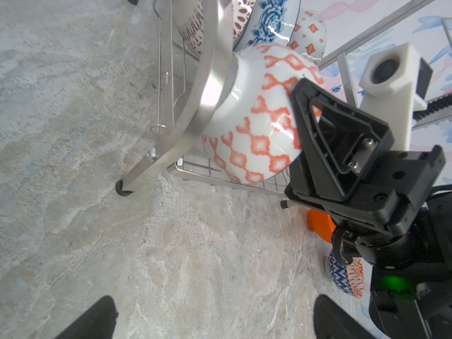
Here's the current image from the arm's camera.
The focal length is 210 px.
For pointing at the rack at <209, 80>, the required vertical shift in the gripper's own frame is up.
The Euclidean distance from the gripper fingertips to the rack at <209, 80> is 0.100 m.
